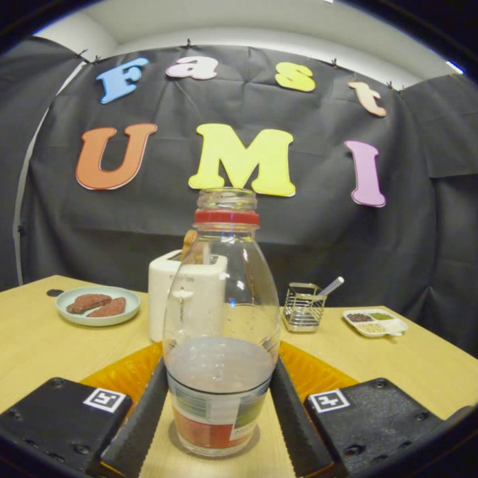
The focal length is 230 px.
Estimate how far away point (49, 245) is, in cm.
68.9
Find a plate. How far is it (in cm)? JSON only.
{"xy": [67, 296], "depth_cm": 43.6}
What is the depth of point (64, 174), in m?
0.660
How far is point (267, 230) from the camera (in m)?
0.657
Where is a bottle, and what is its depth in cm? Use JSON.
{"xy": [221, 341], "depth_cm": 9.1}
